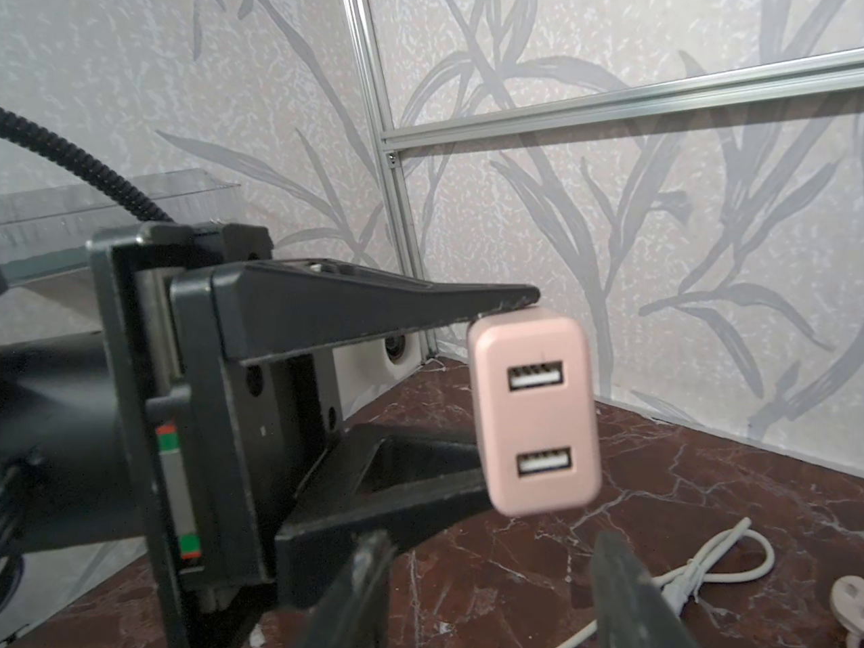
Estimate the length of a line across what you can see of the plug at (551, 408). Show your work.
True span ≈ 2.6 cm
Opposite edges: (475, 417), (593, 404)
Span in pixels = √((593 − 475)² + (417 − 404)²) = 119 px
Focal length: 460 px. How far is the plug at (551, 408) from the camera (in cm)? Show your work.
Distance = focal length × true span ÷ span in pixels = 460 × 2.6 ÷ 119 = 10.1 cm
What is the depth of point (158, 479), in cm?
10.3
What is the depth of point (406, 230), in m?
0.877
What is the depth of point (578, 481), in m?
0.101
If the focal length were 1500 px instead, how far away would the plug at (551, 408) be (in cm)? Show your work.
Distance = focal length × true span ÷ span in pixels = 1500 × 2.6 ÷ 119 = 32.8 cm
